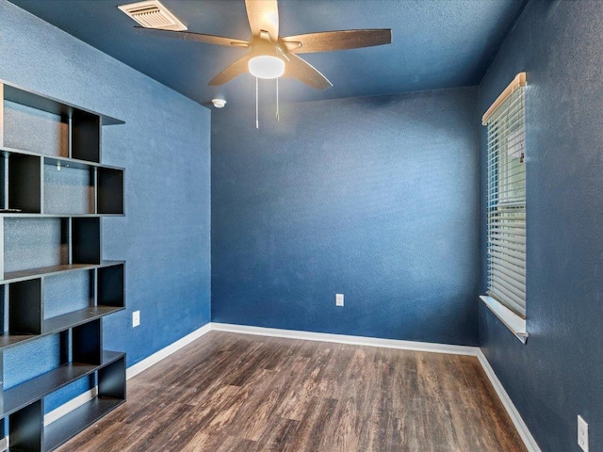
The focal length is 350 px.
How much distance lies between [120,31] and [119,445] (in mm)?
2503

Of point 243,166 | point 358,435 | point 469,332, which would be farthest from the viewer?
point 243,166

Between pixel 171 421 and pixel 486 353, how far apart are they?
247 centimetres

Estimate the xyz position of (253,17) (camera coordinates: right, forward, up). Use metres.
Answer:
(-0.21, 1.58, 0.94)

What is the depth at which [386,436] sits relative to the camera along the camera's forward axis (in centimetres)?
210

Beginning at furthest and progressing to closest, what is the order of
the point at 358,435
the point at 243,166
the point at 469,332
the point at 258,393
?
the point at 243,166 → the point at 469,332 → the point at 258,393 → the point at 358,435

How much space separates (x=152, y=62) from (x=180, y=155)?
96 centimetres

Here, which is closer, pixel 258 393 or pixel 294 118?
pixel 258 393

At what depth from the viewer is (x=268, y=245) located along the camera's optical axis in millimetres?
3840

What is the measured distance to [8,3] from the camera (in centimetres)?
197

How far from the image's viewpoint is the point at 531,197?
197cm

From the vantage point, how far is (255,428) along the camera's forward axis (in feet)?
7.13

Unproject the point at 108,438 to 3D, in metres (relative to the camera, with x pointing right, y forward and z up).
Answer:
(-1.13, 2.07, -1.25)

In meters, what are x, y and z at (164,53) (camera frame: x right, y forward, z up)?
(-0.99, 2.55, 1.25)

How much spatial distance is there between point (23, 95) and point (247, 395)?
2.32 metres

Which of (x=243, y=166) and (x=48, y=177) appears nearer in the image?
(x=48, y=177)

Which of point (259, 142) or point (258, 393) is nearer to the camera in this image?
point (258, 393)

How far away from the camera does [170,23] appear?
2123mm

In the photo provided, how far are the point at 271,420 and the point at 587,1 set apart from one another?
2637mm

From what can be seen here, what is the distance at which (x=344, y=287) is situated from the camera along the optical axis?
360 cm

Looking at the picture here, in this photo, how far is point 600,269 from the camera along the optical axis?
4.25 feet

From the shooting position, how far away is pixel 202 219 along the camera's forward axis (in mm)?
3873

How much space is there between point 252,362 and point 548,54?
2.99 metres
